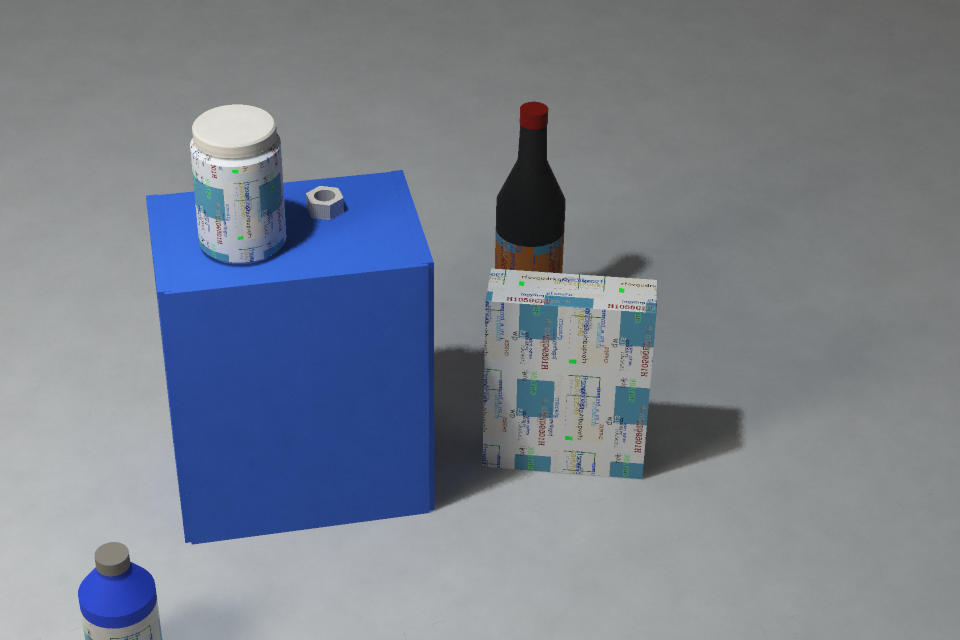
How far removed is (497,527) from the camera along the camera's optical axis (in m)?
1.866

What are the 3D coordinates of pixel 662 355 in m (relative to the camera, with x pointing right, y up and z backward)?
(0.208, -0.041, -2.103)

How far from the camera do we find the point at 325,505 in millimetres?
1847

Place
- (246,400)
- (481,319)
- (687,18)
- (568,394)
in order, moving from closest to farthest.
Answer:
(246,400), (568,394), (481,319), (687,18)

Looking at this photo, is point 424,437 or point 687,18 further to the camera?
point 687,18

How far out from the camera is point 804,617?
1.770m

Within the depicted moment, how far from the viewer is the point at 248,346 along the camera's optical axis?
5.618 feet

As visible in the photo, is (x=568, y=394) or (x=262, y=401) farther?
(x=568, y=394)

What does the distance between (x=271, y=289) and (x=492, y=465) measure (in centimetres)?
37.5

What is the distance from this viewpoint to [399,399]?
1787mm

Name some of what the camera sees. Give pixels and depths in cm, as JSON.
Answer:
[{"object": "nut", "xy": [325, 203], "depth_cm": 175.3}, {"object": "box", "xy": [567, 372], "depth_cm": 185.6}]

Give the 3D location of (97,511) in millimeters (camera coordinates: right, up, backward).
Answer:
(-390, -195, -1878)

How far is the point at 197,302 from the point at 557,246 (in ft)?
1.629

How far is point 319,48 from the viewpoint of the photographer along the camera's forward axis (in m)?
2.690

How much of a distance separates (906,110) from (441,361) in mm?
865

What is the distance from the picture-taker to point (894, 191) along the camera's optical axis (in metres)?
2.393

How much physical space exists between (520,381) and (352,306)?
0.237m

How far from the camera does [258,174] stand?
1.643 metres
